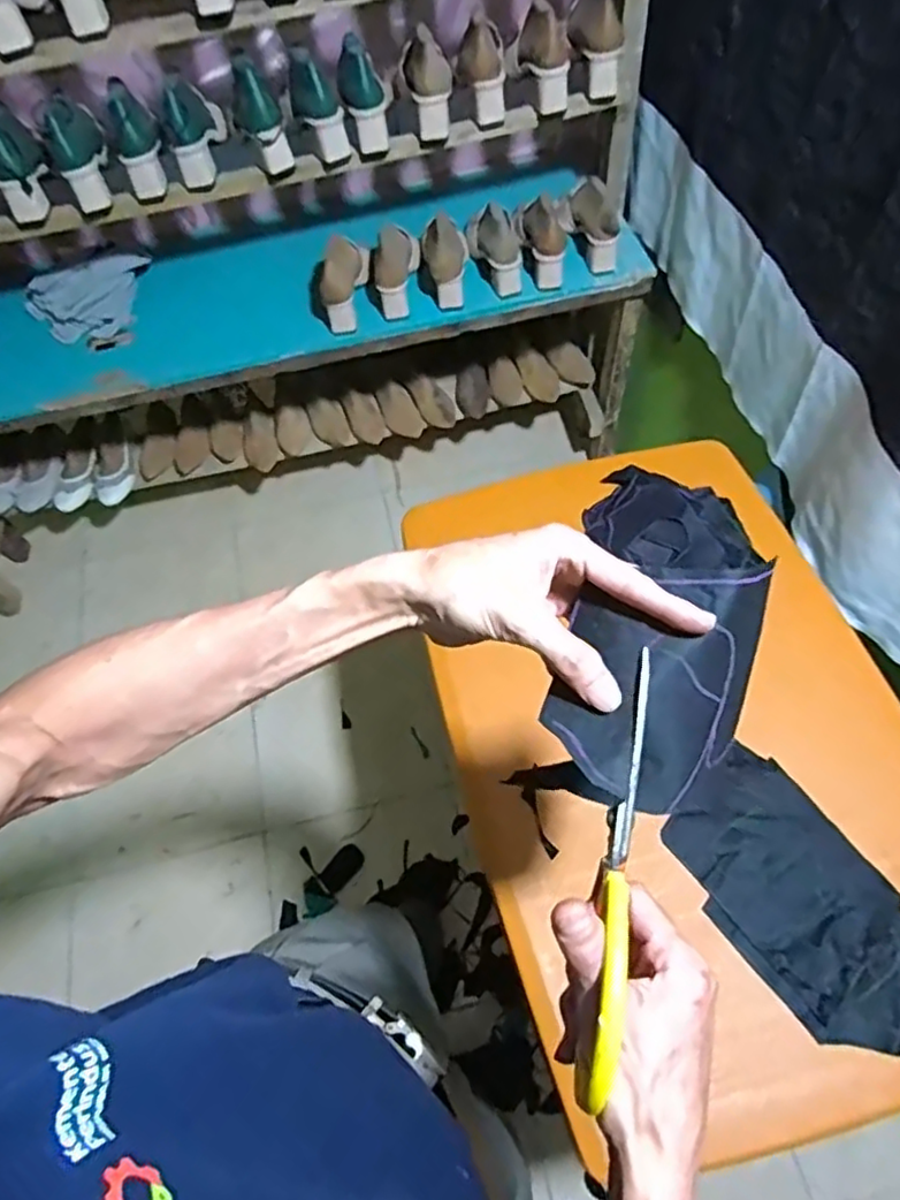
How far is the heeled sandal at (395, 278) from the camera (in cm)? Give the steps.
Edge pixels: (403, 229), (385, 319)
Real size ≈ 16.8 cm
Size in the image = sqrt((403 - 385)^2 + (319 - 229)^2) = 92 px
Focal length ≈ 700 px
Distance = focal length * real size / size in the image = 700 * 16.8 / 92 = 127.8 cm
